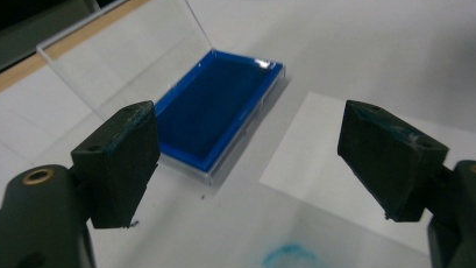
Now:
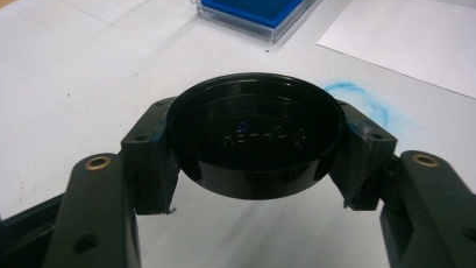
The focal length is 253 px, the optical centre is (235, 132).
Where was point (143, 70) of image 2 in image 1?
hidden
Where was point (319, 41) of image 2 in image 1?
[262, 178]
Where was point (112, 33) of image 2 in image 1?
hidden
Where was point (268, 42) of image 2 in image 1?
[204, 183]
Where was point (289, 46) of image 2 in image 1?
[228, 187]
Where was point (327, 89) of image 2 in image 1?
[271, 257]
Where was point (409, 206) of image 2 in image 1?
on the gripper
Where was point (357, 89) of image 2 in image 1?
[307, 254]
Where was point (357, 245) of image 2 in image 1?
out of view
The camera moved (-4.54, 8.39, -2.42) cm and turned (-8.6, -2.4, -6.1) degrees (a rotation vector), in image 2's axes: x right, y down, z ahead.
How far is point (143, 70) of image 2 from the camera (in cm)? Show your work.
In image 1: hidden, so can't triangulate
Depth ≈ 20.9 cm
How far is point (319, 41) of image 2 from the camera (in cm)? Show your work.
In image 1: (262, 178)
Lens distortion: small
With the camera's turn undone = (262, 178) rotated by (8.6, 2.4, 6.1) degrees = (269, 143)
Disparity in y = 143 − 41 = 102 px
Pixels from centre = 143 − 132 = 11 px
Depth = (focal length × move down − pixels from centre × move ahead) / disparity = (253 × 8.39 − 11 × (-2.42)) / 102 = (2122.67 − (-26.62)) / 102 = 2149.29 / 102 = 21.1 cm
